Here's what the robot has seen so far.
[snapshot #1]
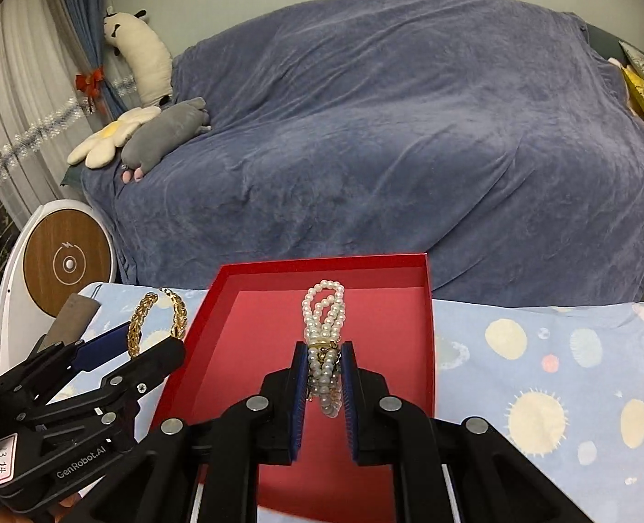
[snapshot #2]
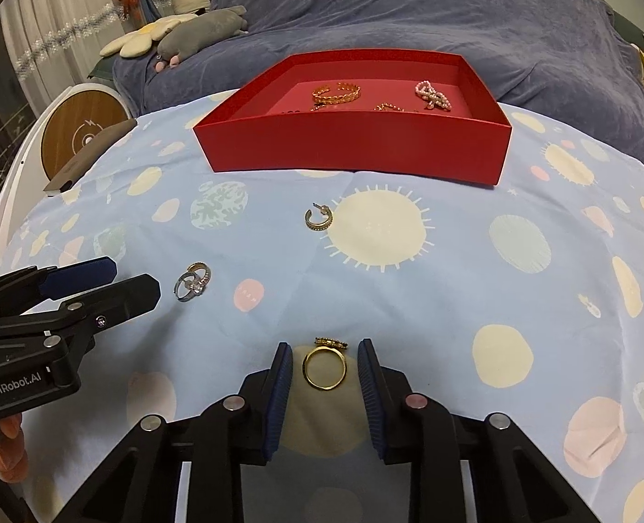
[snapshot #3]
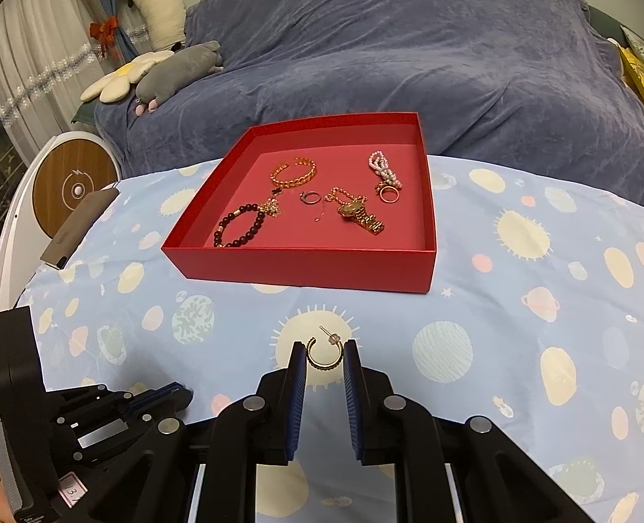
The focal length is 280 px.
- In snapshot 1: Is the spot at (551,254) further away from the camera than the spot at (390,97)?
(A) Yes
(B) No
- B
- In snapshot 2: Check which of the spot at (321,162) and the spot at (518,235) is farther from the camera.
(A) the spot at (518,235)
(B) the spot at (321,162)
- B
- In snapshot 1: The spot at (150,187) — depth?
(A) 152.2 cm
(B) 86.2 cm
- B
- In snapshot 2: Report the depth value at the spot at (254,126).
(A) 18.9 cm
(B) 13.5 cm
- A
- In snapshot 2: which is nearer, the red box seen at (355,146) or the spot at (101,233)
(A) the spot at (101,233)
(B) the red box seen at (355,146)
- B
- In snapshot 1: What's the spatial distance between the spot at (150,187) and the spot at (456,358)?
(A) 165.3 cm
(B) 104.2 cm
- B
